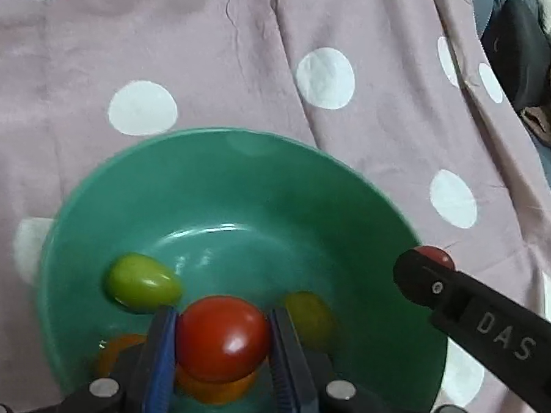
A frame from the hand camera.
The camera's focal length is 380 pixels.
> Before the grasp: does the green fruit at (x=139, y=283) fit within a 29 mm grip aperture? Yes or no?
no
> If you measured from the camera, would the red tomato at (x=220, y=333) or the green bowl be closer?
red tomato
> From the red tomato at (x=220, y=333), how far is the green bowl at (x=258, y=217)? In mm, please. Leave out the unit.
164
